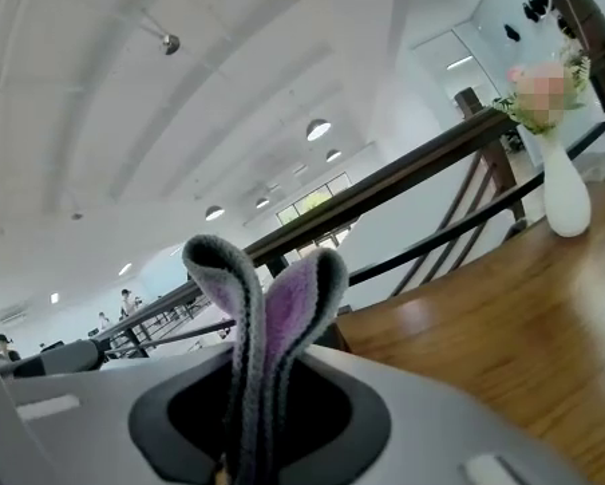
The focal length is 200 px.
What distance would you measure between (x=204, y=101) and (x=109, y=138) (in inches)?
76.74

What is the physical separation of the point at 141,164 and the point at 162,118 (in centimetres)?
130.7

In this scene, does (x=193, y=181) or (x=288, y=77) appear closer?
(x=288, y=77)

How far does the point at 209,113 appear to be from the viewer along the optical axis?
11.614 feet

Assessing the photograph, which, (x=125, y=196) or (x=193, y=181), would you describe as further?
(x=193, y=181)

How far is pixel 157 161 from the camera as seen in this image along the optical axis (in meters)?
3.84

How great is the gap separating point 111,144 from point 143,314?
3738 millimetres

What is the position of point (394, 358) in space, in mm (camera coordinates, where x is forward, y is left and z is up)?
(361, -186, -223)

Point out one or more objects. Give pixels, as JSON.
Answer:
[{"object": "folded cloth", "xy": [272, 302]}, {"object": "vase", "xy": [564, 188]}]

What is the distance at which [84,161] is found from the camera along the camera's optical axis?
7.666 ft

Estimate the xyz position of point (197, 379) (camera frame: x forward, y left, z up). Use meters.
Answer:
(0.060, 0.037, -0.051)

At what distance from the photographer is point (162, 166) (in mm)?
4083

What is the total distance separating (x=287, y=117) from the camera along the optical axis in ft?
15.20

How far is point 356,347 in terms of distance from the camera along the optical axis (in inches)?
17.69

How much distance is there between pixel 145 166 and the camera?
12.170 feet

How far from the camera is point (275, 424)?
0.227 ft

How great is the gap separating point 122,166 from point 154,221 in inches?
81.30

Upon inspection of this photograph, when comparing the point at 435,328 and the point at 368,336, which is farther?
the point at 368,336
